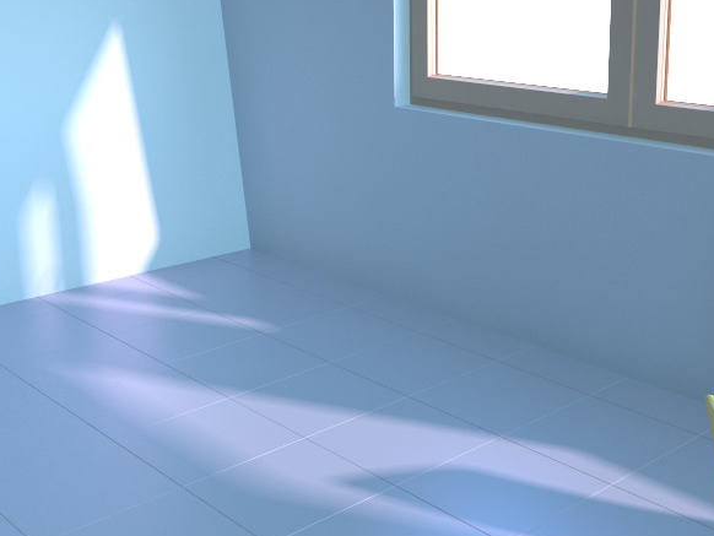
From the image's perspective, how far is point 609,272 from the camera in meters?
3.28

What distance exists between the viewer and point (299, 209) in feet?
14.3

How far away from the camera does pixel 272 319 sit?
3839mm

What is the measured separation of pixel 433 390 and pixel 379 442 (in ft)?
1.20

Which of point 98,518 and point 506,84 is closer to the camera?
point 98,518

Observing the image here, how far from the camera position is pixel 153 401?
3.20 m

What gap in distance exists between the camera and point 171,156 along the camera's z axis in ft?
14.4

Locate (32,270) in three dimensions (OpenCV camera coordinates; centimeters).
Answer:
(-122, 1, 408)

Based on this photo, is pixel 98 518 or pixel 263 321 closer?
pixel 98 518

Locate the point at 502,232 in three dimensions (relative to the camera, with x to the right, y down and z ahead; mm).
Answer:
(475, -118, 3571)

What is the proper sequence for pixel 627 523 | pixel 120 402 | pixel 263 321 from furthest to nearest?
pixel 263 321, pixel 120 402, pixel 627 523

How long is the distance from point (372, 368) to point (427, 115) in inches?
35.7

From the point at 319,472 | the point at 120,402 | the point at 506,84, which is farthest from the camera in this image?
the point at 506,84

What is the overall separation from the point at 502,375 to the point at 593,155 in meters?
0.72

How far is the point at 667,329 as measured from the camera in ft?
10.4

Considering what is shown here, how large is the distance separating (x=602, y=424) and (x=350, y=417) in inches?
27.2

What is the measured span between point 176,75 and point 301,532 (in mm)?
2390

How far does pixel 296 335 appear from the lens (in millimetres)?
3690

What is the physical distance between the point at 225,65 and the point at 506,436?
224 cm

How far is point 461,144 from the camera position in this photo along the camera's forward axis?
3618 millimetres

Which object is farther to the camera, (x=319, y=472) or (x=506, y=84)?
(x=506, y=84)

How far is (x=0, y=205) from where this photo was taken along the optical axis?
394 centimetres

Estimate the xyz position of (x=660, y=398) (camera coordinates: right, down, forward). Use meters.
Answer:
(0.87, 0.37, 3.17)
